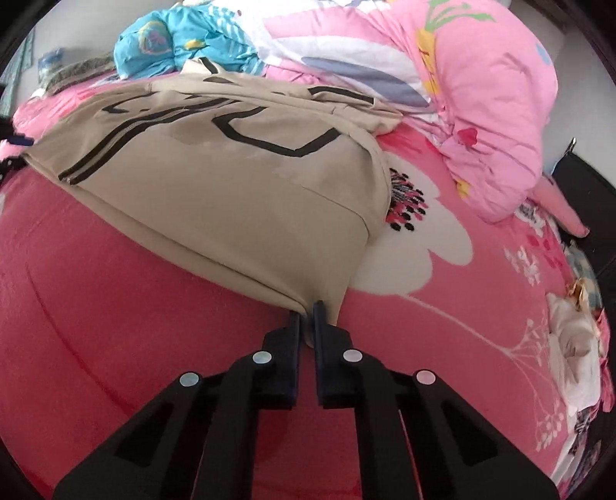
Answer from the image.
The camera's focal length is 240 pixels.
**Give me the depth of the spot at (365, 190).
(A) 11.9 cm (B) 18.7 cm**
B

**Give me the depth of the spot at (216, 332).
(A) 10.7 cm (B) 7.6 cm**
A

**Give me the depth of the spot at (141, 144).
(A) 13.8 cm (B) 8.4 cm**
A

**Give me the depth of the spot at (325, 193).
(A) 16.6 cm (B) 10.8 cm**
A

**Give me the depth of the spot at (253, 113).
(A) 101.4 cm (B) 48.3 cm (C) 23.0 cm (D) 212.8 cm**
C

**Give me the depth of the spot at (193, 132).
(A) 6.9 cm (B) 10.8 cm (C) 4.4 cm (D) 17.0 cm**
D

